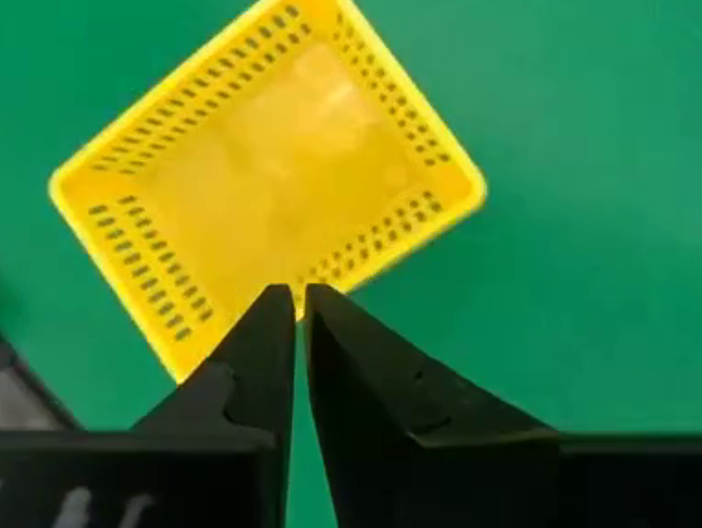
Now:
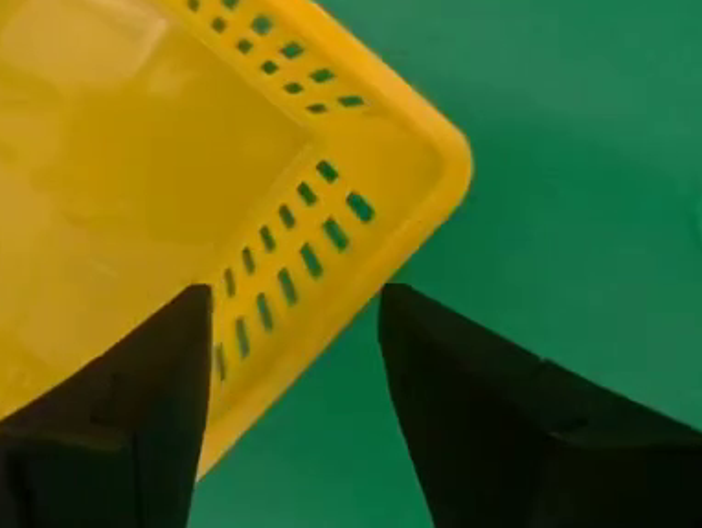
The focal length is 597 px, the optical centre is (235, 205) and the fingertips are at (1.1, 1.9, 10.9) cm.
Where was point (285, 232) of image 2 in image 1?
[397, 219]
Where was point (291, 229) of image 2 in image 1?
[400, 217]
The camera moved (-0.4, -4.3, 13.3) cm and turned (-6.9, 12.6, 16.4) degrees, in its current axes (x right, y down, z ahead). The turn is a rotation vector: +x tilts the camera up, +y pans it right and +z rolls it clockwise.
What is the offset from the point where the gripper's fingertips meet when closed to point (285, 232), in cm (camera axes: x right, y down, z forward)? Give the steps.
Match in image 1: (397, 219)
Lens distortion: small
Without the rotation = (397, 219) rotated by (6.9, -12.6, -16.4) degrees = (252, 122)
Shift in y = 122 - 232 = -110 px
Pixels from centre = 122 - 205 = -83 px
Depth = (focal length * move down - pixels from centre * move ahead) / shift = (597 * (-4.3) - (-83) * 13.3) / (-110) = (-2567.1 - (-1103.9)) / (-110) = -1463.2 / (-110) = 13.3 cm
Right of the camera = (x - centre x) * depth / focal length = (285 - 235) * 13.3 / 597 = 1.1 cm
Down from the camera = (y - centre y) * depth / focal length = (232 - 205) * 13.3 / 597 = 0.6 cm
Offset = (right, down, depth) - fingertips = (1.1, 0.6, 13.3) - (1.1, 1.9, 10.9) = (0.0, -1.3, 2.4) cm
Would the fingertips close on that exact spot? no
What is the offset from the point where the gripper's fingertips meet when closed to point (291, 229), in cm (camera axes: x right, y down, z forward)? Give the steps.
Match in image 1: (400, 217)
Lens distortion: small
Without the rotation = (400, 217) rotated by (6.9, -12.6, -16.4) degrees = (254, 119)
Shift in y = 119 - 229 = -110 px
Pixels from centre = 119 - 205 = -86 px
Depth = (focal length * move down - pixels from centre * move ahead) / shift = (597 * (-4.3) - (-86) * 13.3) / (-110) = (-2567.1 - (-1143.8)) / (-110) = -1423.3 / (-110) = 12.9 cm
Right of the camera = (x - centre x) * depth / focal length = (291 - 235) * 12.9 / 597 = 1.2 cm
Down from the camera = (y - centre y) * depth / focal length = (229 - 205) * 12.9 / 597 = 0.5 cm
Offset = (right, down, depth) - fingertips = (1.2, 0.5, 12.9) - (1.1, 1.9, 10.9) = (0.1, -1.4, 2.0) cm
Would the fingertips close on that exact spot? no
